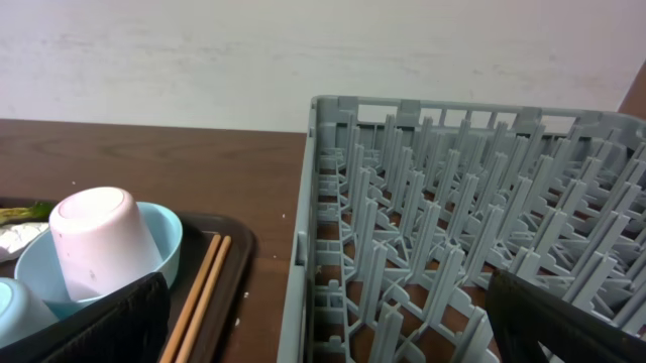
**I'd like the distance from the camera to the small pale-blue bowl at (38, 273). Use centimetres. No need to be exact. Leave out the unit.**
26

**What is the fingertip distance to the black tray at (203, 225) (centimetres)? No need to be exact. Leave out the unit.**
30

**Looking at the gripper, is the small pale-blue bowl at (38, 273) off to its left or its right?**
left

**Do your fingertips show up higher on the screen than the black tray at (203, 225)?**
no

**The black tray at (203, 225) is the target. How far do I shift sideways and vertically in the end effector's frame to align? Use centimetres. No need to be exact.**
left 13, down 13

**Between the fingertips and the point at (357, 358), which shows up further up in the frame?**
the fingertips

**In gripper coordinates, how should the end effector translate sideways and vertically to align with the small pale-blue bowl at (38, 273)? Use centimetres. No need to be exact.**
left 22, down 10

